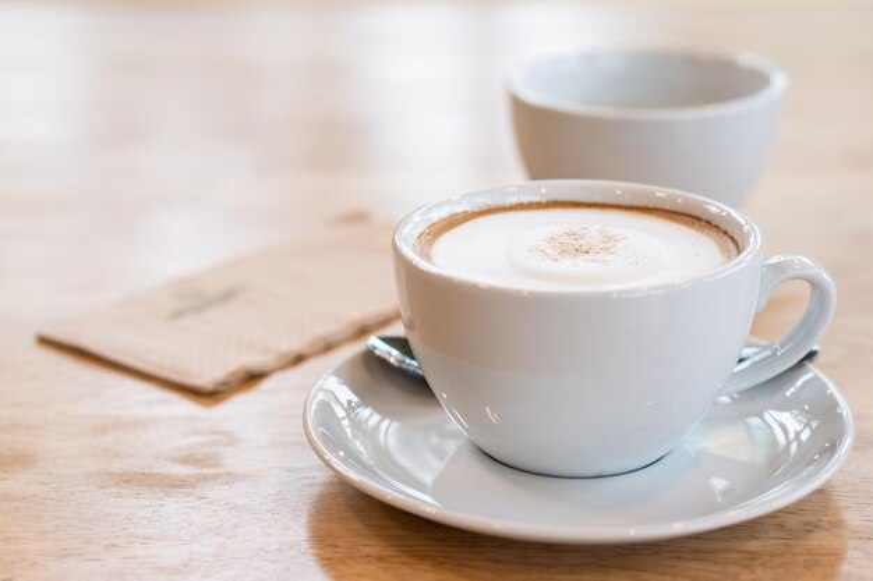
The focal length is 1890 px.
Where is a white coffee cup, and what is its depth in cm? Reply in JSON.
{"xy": [594, 339], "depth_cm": 48.8}
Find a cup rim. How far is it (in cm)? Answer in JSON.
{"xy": [579, 186], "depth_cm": 57.2}
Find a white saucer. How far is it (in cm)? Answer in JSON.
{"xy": [580, 510], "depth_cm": 49.9}
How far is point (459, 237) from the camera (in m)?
0.548
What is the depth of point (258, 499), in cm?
52.4
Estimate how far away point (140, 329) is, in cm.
63.9
